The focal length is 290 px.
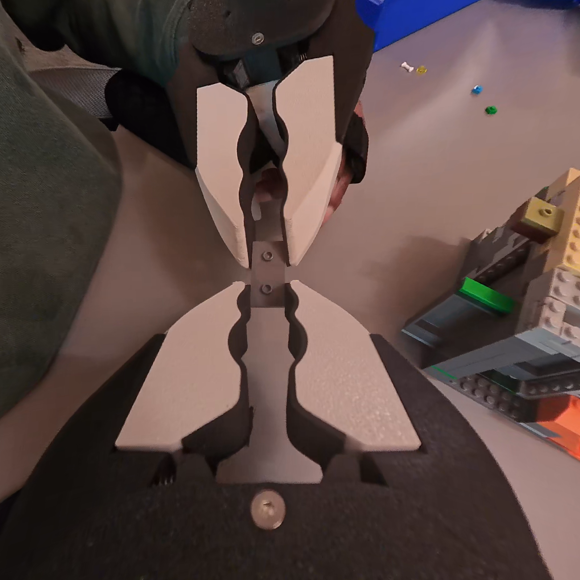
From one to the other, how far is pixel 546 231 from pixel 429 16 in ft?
1.287

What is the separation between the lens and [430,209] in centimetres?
27.4

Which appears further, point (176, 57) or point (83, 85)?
point (83, 85)

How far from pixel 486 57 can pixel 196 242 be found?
42.5cm

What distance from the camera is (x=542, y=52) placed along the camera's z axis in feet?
1.338

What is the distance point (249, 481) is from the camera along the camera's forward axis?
16.5cm

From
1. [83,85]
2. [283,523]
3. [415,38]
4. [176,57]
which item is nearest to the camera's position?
[283,523]

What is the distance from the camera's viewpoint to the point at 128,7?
23.2cm

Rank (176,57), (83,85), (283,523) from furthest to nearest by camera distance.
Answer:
(83,85), (176,57), (283,523)

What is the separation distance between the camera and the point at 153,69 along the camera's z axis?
25.4cm

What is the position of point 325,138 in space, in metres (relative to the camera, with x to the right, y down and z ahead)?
(0.014, -0.065, 0.132)

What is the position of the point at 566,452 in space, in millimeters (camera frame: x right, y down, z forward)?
(173, 104, 194)

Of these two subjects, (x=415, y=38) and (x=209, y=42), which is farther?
(x=415, y=38)

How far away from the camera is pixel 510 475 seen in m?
0.184

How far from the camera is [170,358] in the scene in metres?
0.082

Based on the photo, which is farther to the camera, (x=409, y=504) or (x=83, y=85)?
(x=83, y=85)

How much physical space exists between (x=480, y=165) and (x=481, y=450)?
31.8 cm

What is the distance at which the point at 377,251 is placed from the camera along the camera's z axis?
248 mm

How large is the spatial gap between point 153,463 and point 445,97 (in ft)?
1.410

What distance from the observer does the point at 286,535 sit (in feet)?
0.146

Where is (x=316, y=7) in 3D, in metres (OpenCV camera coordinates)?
(0.010, -0.124, 0.138)

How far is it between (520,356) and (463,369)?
3.8 centimetres

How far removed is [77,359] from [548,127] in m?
0.492
